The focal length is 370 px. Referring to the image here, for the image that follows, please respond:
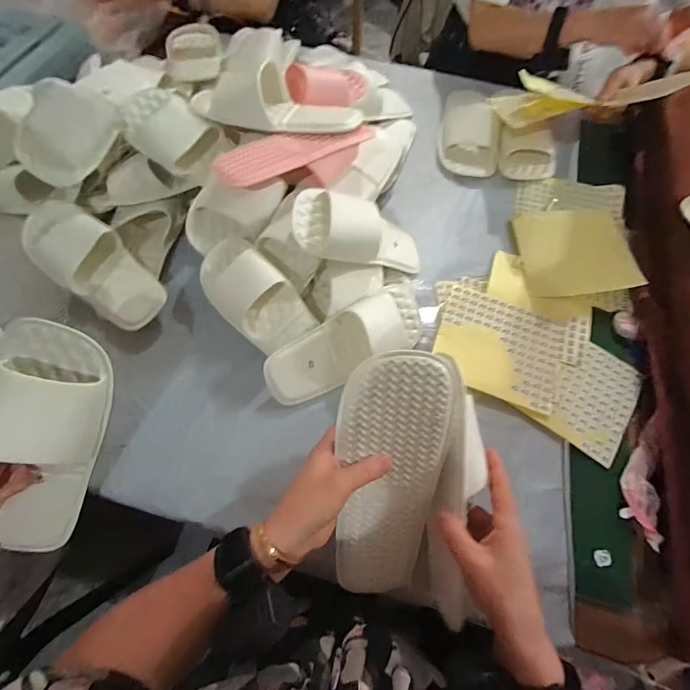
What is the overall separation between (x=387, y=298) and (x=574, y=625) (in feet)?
1.39

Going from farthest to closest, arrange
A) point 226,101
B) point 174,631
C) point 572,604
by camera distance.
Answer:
point 226,101
point 572,604
point 174,631

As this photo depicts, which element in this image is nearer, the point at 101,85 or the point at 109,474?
the point at 109,474

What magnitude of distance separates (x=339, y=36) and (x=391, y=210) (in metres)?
0.92

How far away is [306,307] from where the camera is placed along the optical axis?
51.7 centimetres

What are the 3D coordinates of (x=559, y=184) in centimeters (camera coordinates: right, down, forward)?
(38.8, -29.1, 66.6)

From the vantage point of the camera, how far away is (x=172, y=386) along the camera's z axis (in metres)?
0.49

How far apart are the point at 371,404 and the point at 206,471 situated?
0.26 m

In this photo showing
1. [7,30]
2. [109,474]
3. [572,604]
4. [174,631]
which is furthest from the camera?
[7,30]

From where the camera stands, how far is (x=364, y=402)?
0.35 meters

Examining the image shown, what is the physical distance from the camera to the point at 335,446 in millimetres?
364

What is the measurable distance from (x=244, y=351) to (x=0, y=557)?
18.23 inches

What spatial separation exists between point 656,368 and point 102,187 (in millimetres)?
820

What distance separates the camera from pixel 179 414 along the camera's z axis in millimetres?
478

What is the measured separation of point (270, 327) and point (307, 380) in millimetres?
90

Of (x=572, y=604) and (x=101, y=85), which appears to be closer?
(x=572, y=604)

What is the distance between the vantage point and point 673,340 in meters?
0.48

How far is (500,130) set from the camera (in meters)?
0.68

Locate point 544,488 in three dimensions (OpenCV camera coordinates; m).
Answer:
(0.247, 0.178, 0.456)

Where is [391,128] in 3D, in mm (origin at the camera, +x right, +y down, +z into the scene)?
(88, -412, 700)

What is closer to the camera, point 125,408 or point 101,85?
point 125,408

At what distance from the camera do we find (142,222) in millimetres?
564

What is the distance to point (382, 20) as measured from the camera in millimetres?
2183
